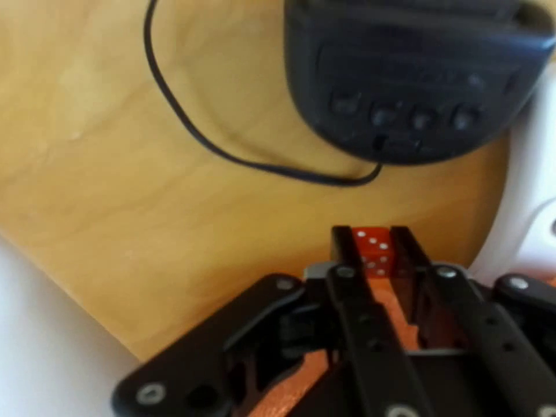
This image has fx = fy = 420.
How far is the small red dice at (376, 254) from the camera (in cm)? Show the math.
True size: about 2.0 cm
Opposite edges: (369, 227), (383, 278)
Apparent size = sqrt((383 - 369)^2 + (278 - 227)^2) = 53 px
Distance = focal length * true size / apparent size = 420 * 2.0 / 53 = 15.8 cm
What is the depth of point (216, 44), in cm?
19.0
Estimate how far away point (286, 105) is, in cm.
20.3
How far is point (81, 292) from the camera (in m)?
0.28
